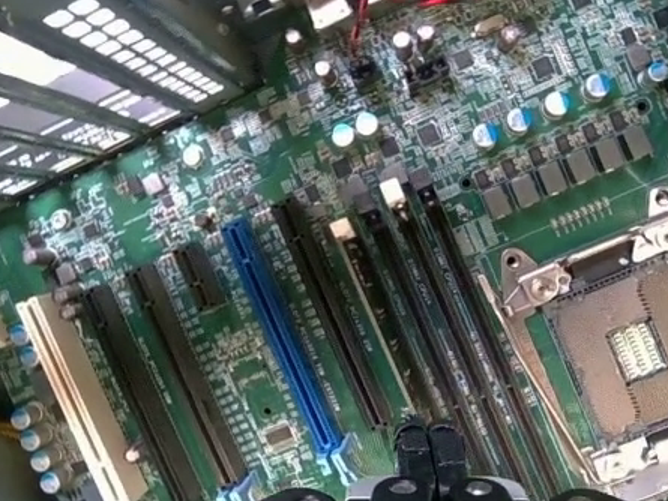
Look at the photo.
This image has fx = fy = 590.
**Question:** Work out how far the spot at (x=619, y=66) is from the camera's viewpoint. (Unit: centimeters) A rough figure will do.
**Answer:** About 20 centimeters

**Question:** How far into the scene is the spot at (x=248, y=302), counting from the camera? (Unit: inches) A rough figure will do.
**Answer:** About 9 inches

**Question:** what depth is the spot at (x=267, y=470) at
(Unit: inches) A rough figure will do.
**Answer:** About 9 inches

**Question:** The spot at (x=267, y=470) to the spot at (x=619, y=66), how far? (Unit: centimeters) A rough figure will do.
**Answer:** About 20 centimeters

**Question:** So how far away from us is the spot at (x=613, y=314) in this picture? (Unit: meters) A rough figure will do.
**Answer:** About 0.20 meters

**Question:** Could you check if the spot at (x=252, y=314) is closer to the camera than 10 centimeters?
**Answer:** No

